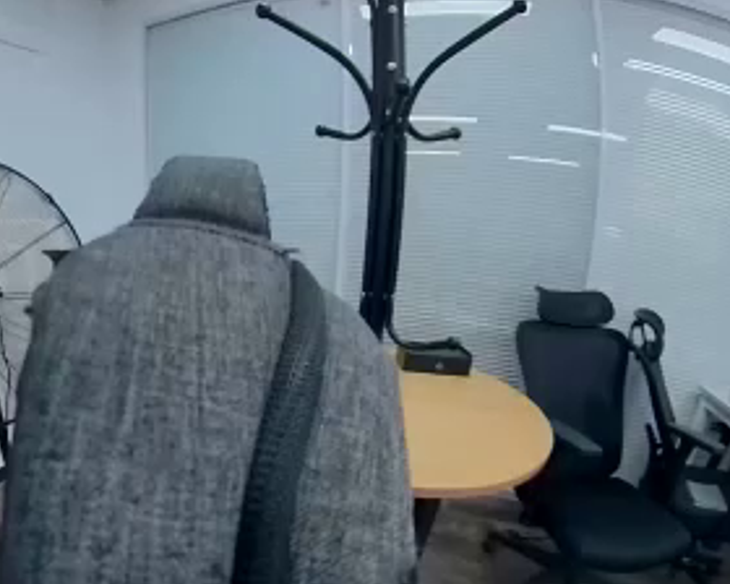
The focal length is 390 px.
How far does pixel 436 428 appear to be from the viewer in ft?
3.21

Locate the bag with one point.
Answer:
(189, 475)

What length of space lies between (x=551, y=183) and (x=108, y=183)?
1999mm

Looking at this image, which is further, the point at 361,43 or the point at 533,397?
the point at 361,43

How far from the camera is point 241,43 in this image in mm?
1727

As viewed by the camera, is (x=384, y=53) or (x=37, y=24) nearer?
(x=384, y=53)

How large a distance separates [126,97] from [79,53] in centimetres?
33.4

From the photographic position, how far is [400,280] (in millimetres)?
1780

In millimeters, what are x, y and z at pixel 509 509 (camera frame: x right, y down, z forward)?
(745, 977, 1760)

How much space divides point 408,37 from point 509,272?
104.6 centimetres

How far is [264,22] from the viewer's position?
170.4 centimetres

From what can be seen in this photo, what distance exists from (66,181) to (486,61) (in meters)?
1.89

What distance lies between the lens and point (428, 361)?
138.0 centimetres

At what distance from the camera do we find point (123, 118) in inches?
70.57

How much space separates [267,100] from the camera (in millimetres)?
1750

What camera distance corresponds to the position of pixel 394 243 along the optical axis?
2.010 ft

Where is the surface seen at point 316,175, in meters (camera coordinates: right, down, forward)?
(-0.195, -0.514, 1.769)

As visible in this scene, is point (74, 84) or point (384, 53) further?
point (74, 84)
